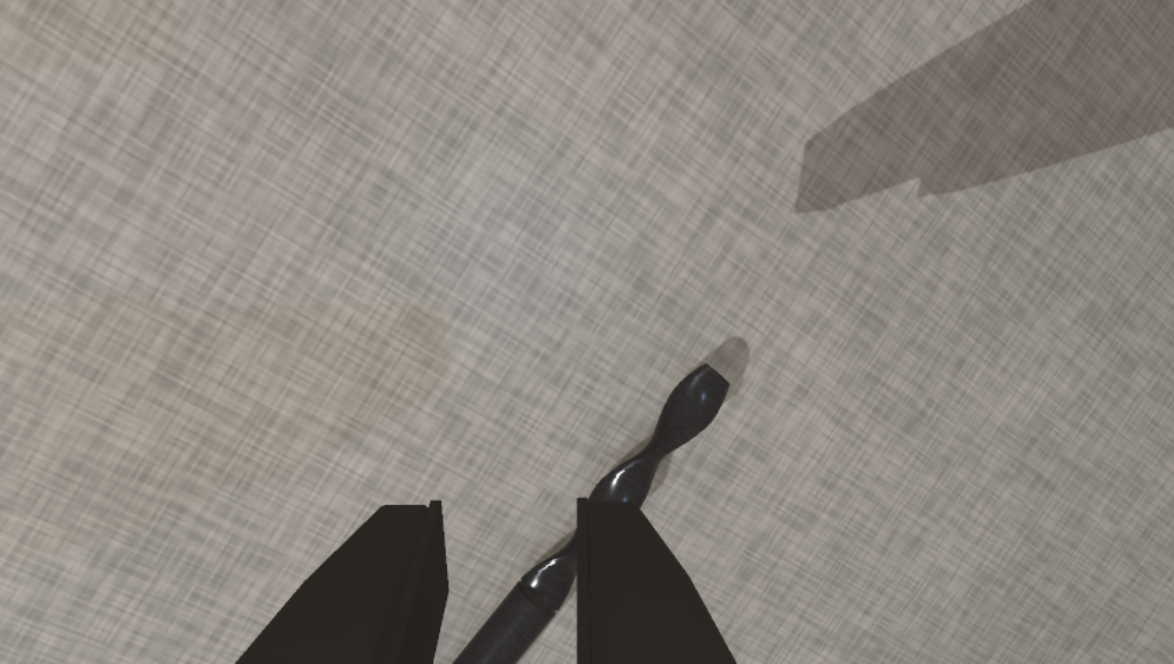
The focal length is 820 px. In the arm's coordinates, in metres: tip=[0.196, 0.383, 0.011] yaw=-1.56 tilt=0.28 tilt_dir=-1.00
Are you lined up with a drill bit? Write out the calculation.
Drill bit: at (615, 486)
Spot straight below the gripper: (451, 375)
Gap right in the image ≈ 0.039 m
Gap up in the image ≈ -0.031 m
Image right, in the arm's axes = (cos(yaw), sin(yaw)) = (cos(-1.56), sin(-1.56)) = (0.011, -1.000)
Image up, in the arm's axes = (-sin(yaw), cos(yaw)) = (1.000, 0.011)
Move = gap right · image right + gap up · image up = 0.039 · (0.011, -1.000) + (-0.031) · (1.000, 0.011) = (-0.031, -0.039) m
New position = tip + move = (0.196, 0.383) + (-0.031, -0.039) = (0.165, 0.344) m
Length of the move = √((-0.031)² + (-0.039)²) = 0.050 m
Lined up (within 0.02 m)? 0.050 ≥ 0.02, so no
